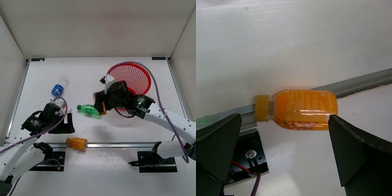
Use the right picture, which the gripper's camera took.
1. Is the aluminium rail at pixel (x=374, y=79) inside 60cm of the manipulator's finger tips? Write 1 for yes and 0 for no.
1
